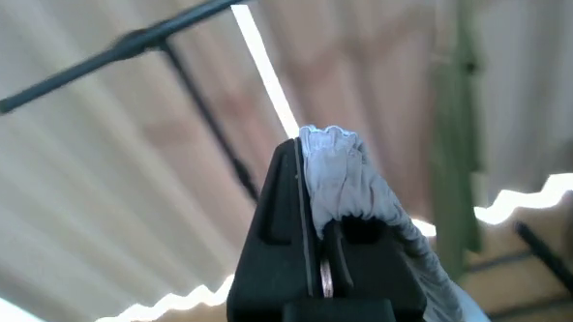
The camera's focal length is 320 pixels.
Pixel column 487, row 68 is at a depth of 87.0 centimetres.
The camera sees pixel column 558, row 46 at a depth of 84.5 centimetres.
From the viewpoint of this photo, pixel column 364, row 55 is 81.9 centimetres away.
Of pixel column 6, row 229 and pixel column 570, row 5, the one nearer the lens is pixel column 570, row 5.
